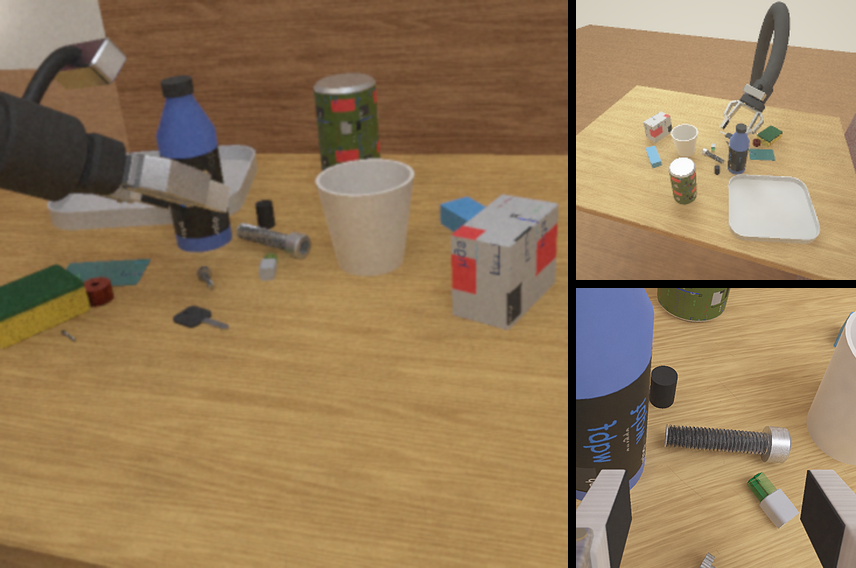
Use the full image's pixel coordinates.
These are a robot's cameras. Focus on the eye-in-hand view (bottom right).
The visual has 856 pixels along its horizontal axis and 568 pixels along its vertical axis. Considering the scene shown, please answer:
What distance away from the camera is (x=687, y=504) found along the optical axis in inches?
8.29

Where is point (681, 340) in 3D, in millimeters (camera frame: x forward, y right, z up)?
(293, -30, 76)

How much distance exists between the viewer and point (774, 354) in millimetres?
306

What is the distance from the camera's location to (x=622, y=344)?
0.365ft

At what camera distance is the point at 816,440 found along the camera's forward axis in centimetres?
25.5

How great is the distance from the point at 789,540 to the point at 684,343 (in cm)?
17.8

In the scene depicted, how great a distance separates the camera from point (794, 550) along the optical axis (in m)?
0.209

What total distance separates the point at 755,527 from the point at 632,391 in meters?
0.123

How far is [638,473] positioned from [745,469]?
7.3 cm

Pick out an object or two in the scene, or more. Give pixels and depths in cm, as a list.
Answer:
- cap (663, 386): 22.7 cm
- bottle (580, 375): 11.0 cm
- bolt (734, 441): 22.1 cm
- plug (772, 500): 20.9 cm

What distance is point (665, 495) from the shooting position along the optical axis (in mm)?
210

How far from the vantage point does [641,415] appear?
156 mm

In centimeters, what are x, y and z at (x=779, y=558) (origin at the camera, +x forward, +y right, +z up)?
(20.4, 3.7, -7.7)

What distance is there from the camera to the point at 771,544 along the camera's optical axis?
20.8 centimetres

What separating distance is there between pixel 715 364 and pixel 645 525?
14.6 cm
